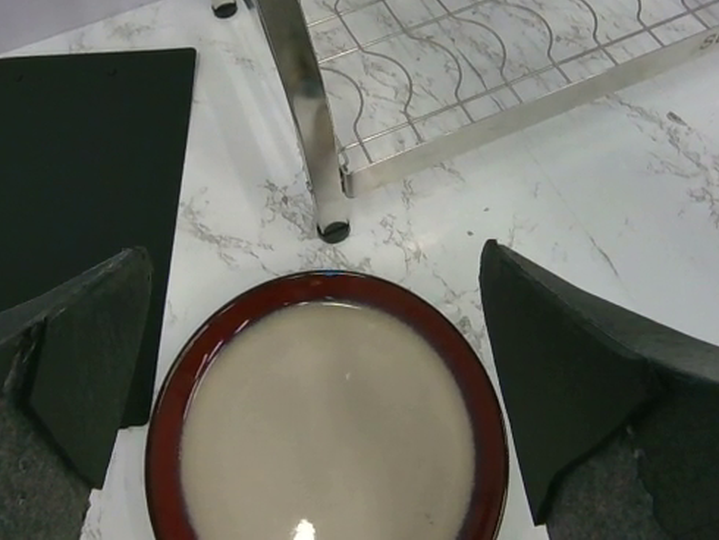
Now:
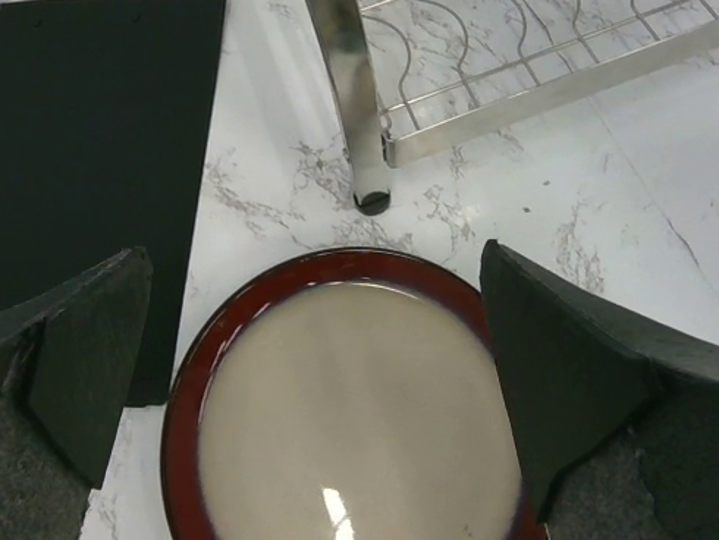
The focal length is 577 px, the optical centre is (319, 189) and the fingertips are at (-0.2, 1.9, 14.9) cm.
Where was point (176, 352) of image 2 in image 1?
[157, 376]
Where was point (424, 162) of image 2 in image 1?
[378, 193]
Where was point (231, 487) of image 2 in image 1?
[212, 494]
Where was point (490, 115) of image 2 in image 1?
[435, 148]
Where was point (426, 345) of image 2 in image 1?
[387, 357]
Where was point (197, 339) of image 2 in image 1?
[179, 357]
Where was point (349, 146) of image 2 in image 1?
[312, 179]
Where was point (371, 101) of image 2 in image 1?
[331, 140]
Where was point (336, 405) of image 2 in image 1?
[308, 413]
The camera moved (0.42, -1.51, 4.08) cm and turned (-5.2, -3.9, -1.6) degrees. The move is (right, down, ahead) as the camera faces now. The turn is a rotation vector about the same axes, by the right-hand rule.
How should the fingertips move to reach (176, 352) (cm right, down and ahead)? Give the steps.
Same point in image 1: (157, 376)
Lens distortion: small
With the camera's turn undone = (157, 376) rotated by (5.2, 3.9, 1.6) degrees = (198, 313)
Disparity in y = 313 - 352 = -39 px
Pixels from centre = 313 - 189 = 124 px
Depth = (focal length * move down - pixels from centre * move ahead) / disparity = (577 * (-1.51) - 124 * 4.08) / (-39) = (-871.27 - 505.92) / (-39) = -1377.19 / (-39) = 35.3 cm
Right of the camera = (x - centre x) * depth / focal length = (176 - 319) * 35.3 / 577 = -8.7 cm
Down from the camera = (y - centre y) * depth / focal length = (352 - 189) * 35.3 / 577 = 10.0 cm
From the fingertips = (right, down, depth) - fingertips = (-8.7, 10.0, 35.3) - (-0.2, 1.9, 14.9) = (-8.5, 8.1, 20.4) cm
Would the fingertips close on that exact spot? no
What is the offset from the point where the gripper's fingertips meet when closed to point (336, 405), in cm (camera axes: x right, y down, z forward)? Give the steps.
Same point in image 1: (308, 413)
Lens distortion: small
With the camera's turn undone = (308, 413) rotated by (5.2, 3.9, 1.6) degrees = (342, 355)
Disparity in y = 355 - 405 = -50 px
Pixels from centre = 355 - 189 = 166 px
Depth = (focal length * move down - pixels from centre * move ahead) / disparity = (577 * (-1.51) - 166 * 4.08) / (-50) = (-871.27 - 677.28) / (-50) = -1548.55 / (-50) = 31.0 cm
Right of the camera = (x - centre x) * depth / focal length = (336 - 319) * 31.0 / 577 = 0.9 cm
Down from the camera = (y - centre y) * depth / focal length = (405 - 189) * 31.0 / 577 = 11.6 cm
From the fingertips = (right, down, depth) - fingertips = (0.9, 11.6, 31.0) - (-0.2, 1.9, 14.9) = (1.1, 9.7, 16.1) cm
Would the fingertips close on that exact spot? no
